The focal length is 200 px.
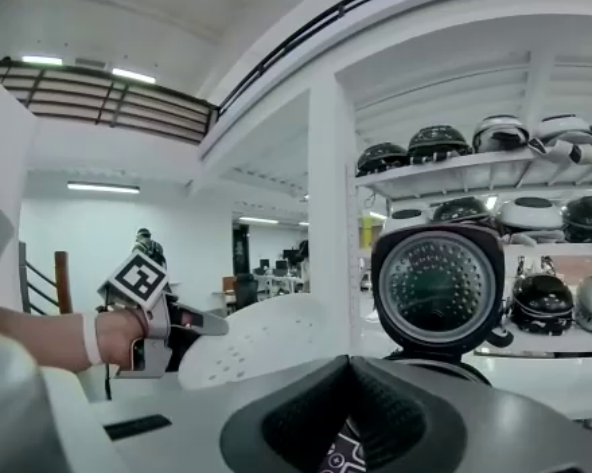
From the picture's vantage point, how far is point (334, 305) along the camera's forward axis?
1124 mm

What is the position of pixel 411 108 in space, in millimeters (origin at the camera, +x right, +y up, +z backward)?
(1094, 1372, -1713)

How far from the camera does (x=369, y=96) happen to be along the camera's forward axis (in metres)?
1.682

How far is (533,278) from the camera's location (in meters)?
0.558

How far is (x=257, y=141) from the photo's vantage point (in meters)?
2.284

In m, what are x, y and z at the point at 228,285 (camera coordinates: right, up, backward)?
(-1.498, -1.034, -4.412)

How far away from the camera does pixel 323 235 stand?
3.922ft

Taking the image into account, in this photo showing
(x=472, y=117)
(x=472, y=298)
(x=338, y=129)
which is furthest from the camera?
(x=472, y=117)

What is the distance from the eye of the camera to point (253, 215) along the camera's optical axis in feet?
18.906

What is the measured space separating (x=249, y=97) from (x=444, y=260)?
228.2cm

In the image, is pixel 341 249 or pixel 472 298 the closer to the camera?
pixel 472 298

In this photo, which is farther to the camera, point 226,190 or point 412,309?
point 226,190

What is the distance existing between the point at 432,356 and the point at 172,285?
4459 millimetres

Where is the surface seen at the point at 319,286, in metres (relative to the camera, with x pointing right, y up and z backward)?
(0.137, -0.307, -1.208)

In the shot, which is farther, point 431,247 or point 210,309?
point 210,309

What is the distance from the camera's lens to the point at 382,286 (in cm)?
39.7

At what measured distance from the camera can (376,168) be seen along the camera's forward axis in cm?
104.4

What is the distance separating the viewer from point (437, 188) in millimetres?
1161

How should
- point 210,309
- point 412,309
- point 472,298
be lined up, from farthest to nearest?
point 210,309
point 412,309
point 472,298

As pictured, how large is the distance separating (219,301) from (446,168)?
4682 millimetres

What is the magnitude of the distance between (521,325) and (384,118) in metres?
2.278

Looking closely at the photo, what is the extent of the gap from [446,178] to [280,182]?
11.442 ft

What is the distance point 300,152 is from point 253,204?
10.112 feet
